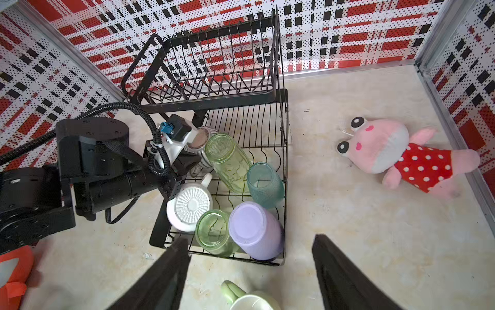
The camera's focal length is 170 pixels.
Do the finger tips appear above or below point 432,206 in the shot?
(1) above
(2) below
(2) below
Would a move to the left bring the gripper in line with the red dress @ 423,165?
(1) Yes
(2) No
(2) No
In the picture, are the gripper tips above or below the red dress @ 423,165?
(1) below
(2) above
(1) below
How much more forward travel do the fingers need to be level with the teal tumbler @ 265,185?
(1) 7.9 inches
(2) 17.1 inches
(1) 7.9 inches
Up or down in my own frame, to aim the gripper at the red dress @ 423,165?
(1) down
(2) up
(1) down
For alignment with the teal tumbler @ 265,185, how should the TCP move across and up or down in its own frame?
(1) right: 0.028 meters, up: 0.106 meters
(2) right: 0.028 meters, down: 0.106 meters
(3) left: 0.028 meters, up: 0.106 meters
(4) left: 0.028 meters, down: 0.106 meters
(2) right: 0.028 meters, down: 0.106 meters
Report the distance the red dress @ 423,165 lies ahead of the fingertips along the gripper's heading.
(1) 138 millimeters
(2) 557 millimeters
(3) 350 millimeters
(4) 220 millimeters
(4) 220 millimeters
